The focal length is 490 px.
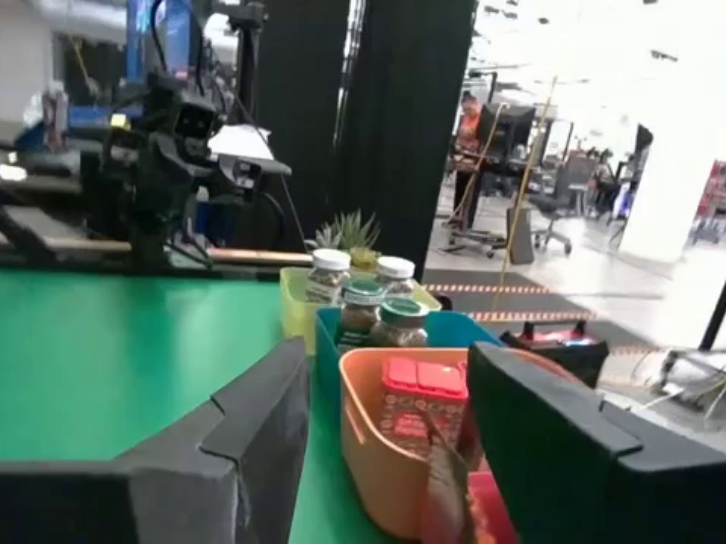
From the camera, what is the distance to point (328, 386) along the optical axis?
45.7 cm

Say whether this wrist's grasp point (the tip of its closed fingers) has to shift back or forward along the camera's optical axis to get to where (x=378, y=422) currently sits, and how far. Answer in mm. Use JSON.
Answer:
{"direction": "forward", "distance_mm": 298}

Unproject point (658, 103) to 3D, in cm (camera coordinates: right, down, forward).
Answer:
(309.7, -176.9, 519.5)

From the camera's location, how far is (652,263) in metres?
5.498

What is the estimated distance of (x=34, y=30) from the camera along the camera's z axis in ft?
14.152

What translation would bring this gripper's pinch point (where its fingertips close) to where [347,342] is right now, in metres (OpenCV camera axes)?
(-0.023, 0.050, 0.369)

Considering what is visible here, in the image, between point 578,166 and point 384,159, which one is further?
point 578,166

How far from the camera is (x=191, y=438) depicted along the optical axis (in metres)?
0.061

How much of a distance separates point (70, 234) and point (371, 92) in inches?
66.62

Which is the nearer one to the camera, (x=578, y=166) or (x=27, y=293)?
(x=27, y=293)

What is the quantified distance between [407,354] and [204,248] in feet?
1.741

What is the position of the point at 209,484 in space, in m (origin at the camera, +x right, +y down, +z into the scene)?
(-0.015, 0.021, 0.048)

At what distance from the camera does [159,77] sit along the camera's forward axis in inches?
22.50

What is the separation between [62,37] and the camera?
439.6 cm

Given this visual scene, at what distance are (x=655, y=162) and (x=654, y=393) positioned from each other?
3.606 metres

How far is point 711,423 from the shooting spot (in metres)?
2.391

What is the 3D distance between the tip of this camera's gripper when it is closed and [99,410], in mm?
384

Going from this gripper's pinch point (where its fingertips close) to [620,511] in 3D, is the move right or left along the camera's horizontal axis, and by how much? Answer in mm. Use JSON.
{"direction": "right", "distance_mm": 23}

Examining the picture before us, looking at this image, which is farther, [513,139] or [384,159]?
[513,139]

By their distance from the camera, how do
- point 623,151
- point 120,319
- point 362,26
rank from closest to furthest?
point 120,319, point 362,26, point 623,151

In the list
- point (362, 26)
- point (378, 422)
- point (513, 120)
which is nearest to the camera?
point (378, 422)

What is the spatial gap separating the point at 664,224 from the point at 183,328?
5.958m

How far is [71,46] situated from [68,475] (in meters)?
5.586

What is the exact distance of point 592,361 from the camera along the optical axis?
208.0cm

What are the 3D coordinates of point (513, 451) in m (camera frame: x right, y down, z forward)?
(0.026, 0.031, 0.084)

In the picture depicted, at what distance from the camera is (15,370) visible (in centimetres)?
43.4

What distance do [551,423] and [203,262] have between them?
73.8 cm
